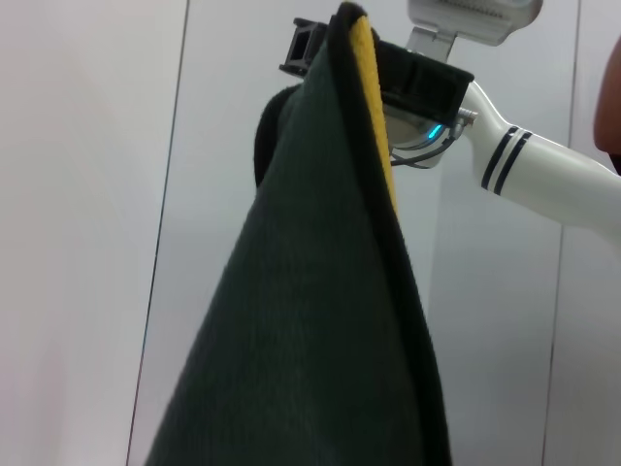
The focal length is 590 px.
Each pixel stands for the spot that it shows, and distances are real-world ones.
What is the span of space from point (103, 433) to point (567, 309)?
1012 mm

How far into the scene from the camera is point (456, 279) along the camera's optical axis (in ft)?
4.358

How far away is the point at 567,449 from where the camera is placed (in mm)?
1316

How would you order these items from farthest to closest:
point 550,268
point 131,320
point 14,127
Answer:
point 550,268 > point 131,320 > point 14,127

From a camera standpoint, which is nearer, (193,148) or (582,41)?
(193,148)

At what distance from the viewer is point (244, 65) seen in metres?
0.806

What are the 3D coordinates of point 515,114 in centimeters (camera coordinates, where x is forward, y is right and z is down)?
(133.9, 47.5, -27.4)

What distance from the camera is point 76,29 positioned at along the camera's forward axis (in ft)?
1.901

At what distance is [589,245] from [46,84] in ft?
3.831

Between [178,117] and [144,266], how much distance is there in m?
0.207

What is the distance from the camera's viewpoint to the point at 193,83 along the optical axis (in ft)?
2.657

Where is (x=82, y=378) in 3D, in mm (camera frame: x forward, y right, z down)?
(681, -252, 162)

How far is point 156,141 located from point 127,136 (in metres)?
0.072

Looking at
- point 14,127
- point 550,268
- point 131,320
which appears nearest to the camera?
point 14,127

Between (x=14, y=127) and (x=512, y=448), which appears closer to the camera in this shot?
(x=14, y=127)

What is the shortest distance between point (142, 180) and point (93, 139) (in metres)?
0.119

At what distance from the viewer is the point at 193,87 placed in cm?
81.0

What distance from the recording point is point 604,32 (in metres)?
1.332

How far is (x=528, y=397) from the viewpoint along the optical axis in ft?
4.335

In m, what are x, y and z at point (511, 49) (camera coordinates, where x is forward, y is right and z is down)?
(1.348, 0.469, -0.423)

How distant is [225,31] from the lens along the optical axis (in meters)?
0.806

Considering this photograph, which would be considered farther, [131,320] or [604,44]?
[604,44]

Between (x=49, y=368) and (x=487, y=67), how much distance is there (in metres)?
1.127
